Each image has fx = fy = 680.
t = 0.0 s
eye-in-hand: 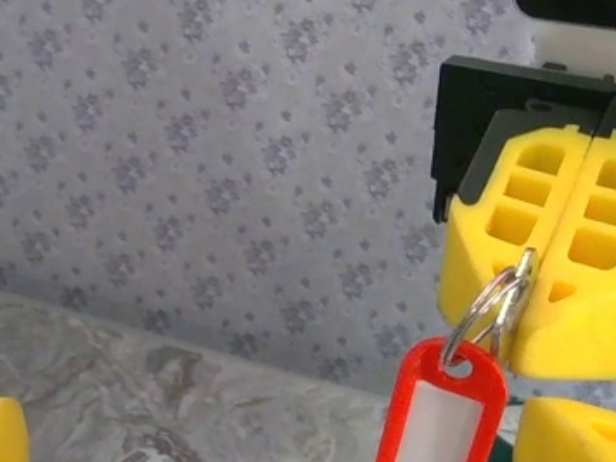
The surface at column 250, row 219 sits 79.5 cm from the camera.
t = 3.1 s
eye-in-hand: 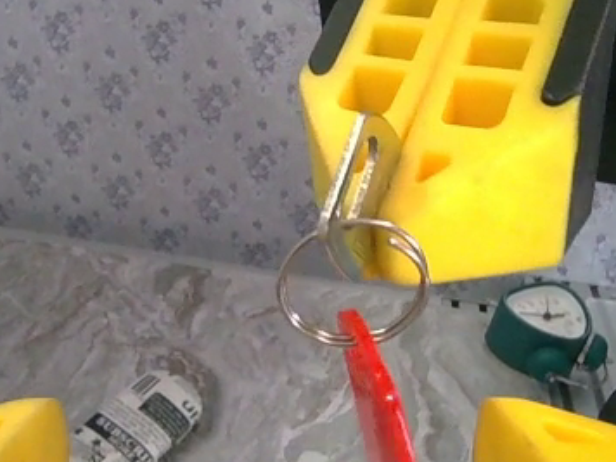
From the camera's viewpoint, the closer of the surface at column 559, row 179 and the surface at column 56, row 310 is the surface at column 559, row 179.
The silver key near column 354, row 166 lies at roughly 10.7 cm from the camera.
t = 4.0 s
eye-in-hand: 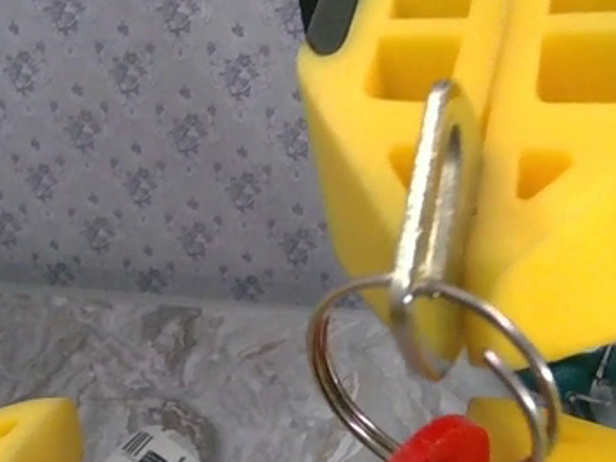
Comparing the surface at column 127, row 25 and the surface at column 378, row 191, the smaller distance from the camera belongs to the surface at column 378, row 191.
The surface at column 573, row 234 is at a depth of 6.5 cm.
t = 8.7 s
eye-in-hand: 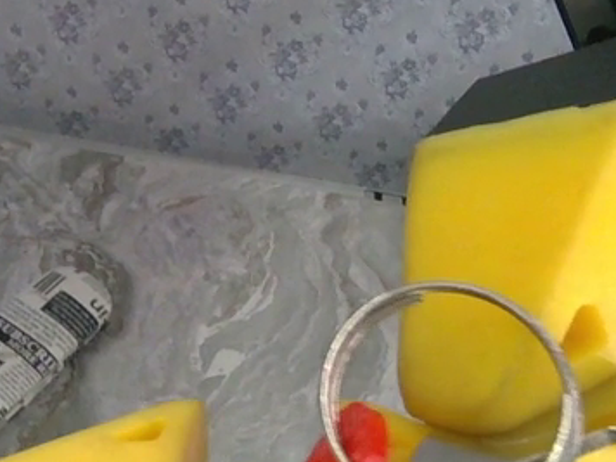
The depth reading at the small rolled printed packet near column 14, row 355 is 44.9 cm.
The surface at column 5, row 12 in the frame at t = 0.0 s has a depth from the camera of 73.8 cm.
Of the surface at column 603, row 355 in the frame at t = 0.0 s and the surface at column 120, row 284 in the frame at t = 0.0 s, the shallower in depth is the surface at column 603, row 355 in the frame at t = 0.0 s.
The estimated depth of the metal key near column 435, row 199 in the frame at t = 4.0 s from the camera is 5.7 cm.
